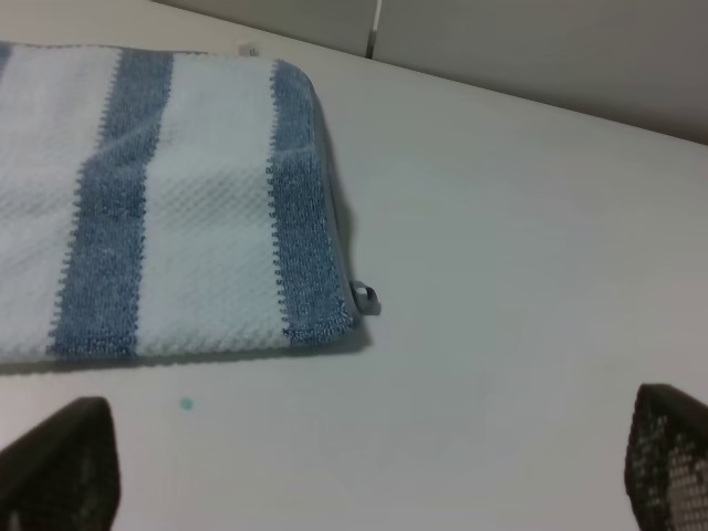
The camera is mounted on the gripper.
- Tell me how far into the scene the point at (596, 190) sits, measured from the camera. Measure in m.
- Somewhere near 0.604 m.
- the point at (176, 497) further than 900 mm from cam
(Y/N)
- N
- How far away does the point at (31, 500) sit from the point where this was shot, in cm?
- Maybe 9.6 cm.
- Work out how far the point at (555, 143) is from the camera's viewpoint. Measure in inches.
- Maybe 25.2 in.
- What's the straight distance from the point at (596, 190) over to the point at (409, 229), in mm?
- ~189 mm
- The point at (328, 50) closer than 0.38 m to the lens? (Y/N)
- N
